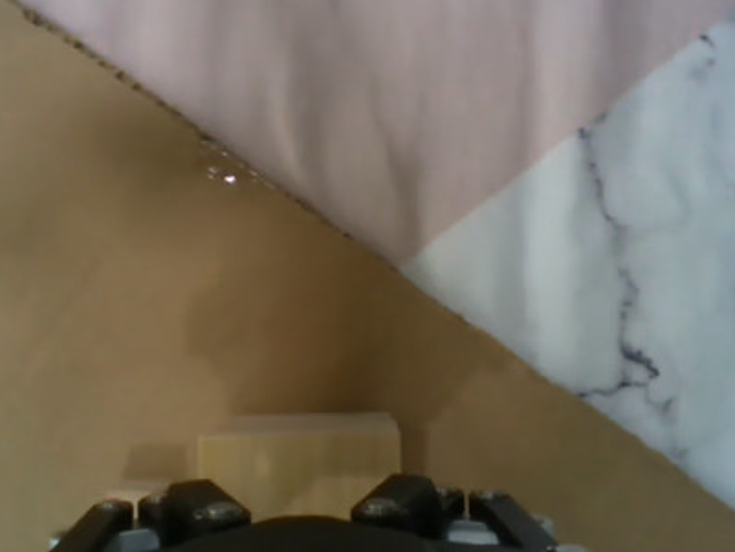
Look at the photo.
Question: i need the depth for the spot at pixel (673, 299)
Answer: 31.9 centimetres

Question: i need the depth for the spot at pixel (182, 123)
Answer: 30.7 centimetres

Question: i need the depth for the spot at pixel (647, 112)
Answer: 32.2 centimetres

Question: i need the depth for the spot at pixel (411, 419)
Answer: 30.7 centimetres

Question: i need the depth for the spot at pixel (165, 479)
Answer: 29.9 centimetres

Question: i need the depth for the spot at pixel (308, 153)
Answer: 31.4 centimetres

